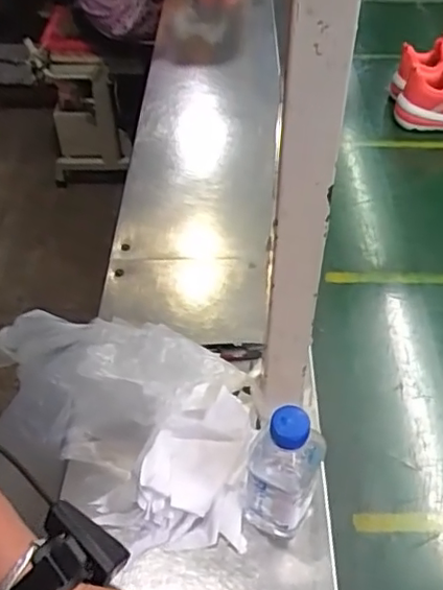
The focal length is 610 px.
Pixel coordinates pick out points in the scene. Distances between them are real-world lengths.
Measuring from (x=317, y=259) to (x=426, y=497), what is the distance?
12.61 inches

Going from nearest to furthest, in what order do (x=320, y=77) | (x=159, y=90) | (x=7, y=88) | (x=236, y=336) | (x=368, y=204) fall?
(x=320, y=77)
(x=236, y=336)
(x=368, y=204)
(x=159, y=90)
(x=7, y=88)

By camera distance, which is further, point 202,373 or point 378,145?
point 378,145

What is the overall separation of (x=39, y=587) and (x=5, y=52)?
2.126 m

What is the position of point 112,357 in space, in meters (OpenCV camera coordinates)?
(-0.116, 0.067, 0.658)

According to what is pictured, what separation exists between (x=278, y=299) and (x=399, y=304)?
0.356 m

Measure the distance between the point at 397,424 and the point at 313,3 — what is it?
1.633ft

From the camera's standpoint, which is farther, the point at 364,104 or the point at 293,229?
the point at 364,104

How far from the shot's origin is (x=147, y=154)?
105.1 centimetres

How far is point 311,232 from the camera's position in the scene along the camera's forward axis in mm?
457

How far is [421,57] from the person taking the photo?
1.118 meters

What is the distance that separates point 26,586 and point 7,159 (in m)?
1.926

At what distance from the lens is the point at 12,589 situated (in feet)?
1.375

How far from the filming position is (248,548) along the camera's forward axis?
0.579 meters

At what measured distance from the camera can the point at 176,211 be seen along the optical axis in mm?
936

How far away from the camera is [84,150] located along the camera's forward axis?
195.2 centimetres

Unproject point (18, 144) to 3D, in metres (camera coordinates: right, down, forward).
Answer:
(-0.702, -0.522, 2.140)

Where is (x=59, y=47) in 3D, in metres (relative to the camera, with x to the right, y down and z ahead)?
(-0.447, -0.683, 1.695)

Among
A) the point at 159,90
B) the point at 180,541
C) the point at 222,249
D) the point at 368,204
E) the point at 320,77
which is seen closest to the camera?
the point at 320,77

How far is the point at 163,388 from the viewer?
612 mm

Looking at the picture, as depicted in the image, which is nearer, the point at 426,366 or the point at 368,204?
the point at 426,366

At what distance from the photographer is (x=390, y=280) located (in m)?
0.857

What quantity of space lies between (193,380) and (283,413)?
160 millimetres
